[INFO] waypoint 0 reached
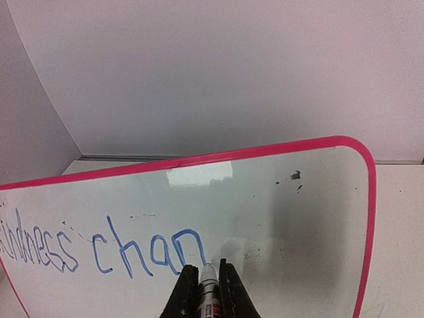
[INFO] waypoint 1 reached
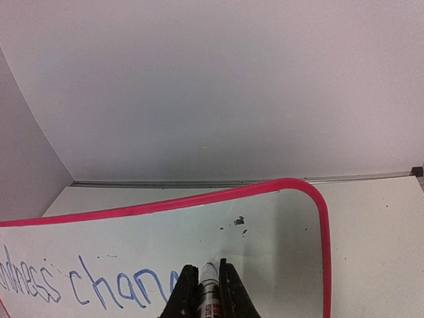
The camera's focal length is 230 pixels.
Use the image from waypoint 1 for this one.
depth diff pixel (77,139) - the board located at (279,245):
0.52 metres
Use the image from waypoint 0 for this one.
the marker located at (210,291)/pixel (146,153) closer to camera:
the marker located at (210,291)
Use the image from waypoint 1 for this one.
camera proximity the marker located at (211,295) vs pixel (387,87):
the marker located at (211,295)
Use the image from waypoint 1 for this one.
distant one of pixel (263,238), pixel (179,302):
pixel (263,238)
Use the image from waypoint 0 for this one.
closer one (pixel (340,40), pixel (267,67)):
pixel (340,40)
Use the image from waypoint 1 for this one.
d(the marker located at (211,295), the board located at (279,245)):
0.09 metres
